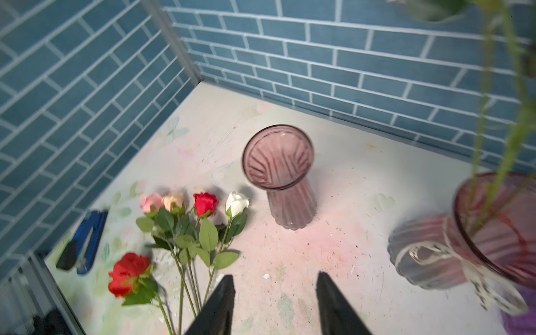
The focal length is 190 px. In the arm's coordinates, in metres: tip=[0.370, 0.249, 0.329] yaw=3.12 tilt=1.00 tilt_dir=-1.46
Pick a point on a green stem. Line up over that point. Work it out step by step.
Green stem: at (164, 314)
Where the gripper would land: (303, 289)
Offset right in the image ≈ -0.289 m
Offset up in the image ≈ -0.041 m
Image right, in the arm's axes = (cos(yaw), sin(yaw)) = (cos(3.12), sin(3.12)) = (-1.000, 0.022)
Image up, in the arm's axes = (-sin(yaw), cos(yaw)) = (-0.022, -1.000)
Move = offset right * image right + offset up * image up = -0.289 * (-1.000, 0.022) + (-0.041) * (-0.022, -1.000) = (0.290, 0.035) m
New position = tip + move = (0.370, 0.249) + (0.290, 0.035) = (0.660, 0.284) m
Distance to move = sqrt(0.290^2 + 0.035^2) = 0.292 m
Lined up already (within 0.02 m)? 0.292 >= 0.02, so no
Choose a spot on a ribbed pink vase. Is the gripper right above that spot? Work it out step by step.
Ribbed pink vase: at (291, 204)
Where the gripper would land: (303, 289)
Offset right in the image ≈ -0.004 m
Offset up in the image ≈ 0.116 m
Image right, in the arm's axes = (cos(yaw), sin(yaw)) = (cos(3.12), sin(3.12)) = (-1.000, 0.022)
Image up, in the arm's axes = (-sin(yaw), cos(yaw)) = (-0.022, -1.000)
Move = offset right * image right + offset up * image up = -0.004 * (-1.000, 0.022) + 0.116 * (-0.022, -1.000) = (0.001, -0.116) m
New position = tip + move = (0.370, 0.249) + (0.001, -0.116) = (0.371, 0.133) m
Distance to move = sqrt(0.001^2 + (-0.116)^2) = 0.116 m
Lined up (within 0.02 m)? 0.116 >= 0.02, so no
